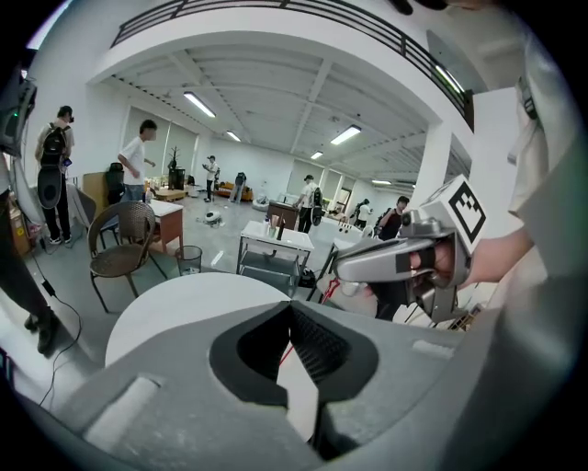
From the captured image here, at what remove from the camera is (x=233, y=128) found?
3973mm

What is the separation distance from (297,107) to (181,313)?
11.106 feet

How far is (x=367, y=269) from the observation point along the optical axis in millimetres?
126

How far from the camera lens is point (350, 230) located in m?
4.001

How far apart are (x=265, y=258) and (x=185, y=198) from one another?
4492 mm

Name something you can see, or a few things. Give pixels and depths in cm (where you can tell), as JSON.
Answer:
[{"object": "white side table", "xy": [277, 241], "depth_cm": 127.2}, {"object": "wicker chair", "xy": [123, 248]}, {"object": "small bin", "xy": [190, 260], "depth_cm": 101.4}]

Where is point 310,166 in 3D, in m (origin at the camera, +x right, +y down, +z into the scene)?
(0.735, -2.394, 4.769)

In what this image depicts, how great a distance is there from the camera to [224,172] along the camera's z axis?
507.4 centimetres

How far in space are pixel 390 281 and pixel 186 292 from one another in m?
0.465

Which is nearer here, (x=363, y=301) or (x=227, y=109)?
(x=363, y=301)

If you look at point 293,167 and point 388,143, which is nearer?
point 388,143

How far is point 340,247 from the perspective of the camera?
159.2 centimetres

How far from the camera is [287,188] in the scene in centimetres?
512.7

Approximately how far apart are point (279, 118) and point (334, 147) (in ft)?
6.415

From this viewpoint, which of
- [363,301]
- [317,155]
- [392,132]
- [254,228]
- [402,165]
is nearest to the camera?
[363,301]

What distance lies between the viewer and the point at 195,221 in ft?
9.292

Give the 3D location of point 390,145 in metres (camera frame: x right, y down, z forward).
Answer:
(2.174, -1.863, 2.301)

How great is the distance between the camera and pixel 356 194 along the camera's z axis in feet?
15.221
